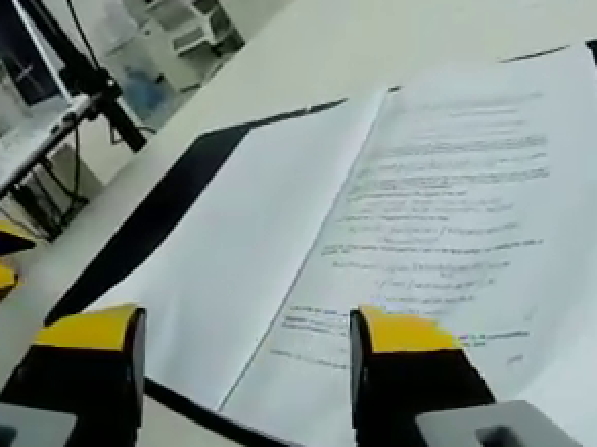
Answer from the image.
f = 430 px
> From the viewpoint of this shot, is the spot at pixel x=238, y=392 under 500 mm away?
yes
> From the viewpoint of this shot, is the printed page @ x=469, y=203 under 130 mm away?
no
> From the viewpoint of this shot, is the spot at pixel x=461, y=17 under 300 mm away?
no
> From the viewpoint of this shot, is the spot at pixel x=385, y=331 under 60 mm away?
no
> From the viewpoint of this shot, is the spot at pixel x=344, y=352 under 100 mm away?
no
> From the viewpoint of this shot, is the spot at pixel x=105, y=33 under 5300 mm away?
yes
